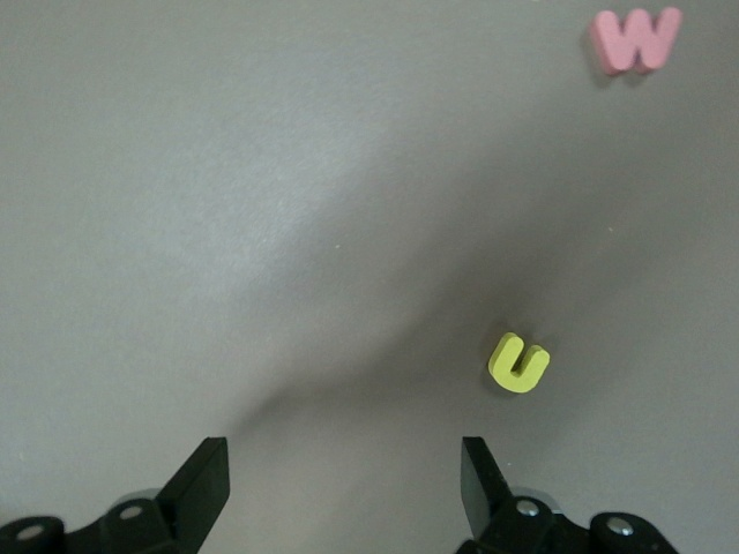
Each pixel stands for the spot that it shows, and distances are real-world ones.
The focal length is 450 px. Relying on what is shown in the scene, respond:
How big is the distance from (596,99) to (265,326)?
7.15 inches

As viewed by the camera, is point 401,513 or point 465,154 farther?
point 401,513

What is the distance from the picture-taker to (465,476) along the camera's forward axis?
14.2 cm

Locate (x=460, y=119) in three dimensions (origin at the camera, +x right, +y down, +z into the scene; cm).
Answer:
(3.9, -7.2, 19.8)

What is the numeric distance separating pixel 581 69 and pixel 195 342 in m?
0.213

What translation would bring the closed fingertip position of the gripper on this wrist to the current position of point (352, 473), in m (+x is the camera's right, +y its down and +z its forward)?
(0.000, 0.032, 0.055)

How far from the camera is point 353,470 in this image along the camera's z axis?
0.219 metres

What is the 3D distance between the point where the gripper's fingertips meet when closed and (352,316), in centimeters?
6.4

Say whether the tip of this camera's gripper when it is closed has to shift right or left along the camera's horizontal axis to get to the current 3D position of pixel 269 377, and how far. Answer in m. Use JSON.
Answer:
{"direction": "left", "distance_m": 0.038}

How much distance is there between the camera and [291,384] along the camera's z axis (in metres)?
0.212

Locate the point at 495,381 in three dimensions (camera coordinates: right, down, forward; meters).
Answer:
(0.059, 0.048, 0.216)

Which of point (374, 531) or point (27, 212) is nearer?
point (27, 212)

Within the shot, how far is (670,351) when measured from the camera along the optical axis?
0.217 meters

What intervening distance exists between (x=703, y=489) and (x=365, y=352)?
0.624 ft

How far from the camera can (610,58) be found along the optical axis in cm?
18.9

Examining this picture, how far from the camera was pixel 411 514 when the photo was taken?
22.4 cm

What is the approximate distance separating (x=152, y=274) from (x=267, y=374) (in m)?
0.069

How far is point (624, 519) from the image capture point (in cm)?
9.8

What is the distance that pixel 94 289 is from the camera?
0.202 m

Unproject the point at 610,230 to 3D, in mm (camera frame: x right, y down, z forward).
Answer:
(111, -24, 207)

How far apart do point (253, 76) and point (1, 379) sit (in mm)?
180

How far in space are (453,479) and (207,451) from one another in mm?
132

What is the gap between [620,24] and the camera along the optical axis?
7.62 inches

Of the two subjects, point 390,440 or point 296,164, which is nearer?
point 296,164

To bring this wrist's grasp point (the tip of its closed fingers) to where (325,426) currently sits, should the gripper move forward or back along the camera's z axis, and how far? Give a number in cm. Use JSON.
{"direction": "forward", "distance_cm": 5.1}
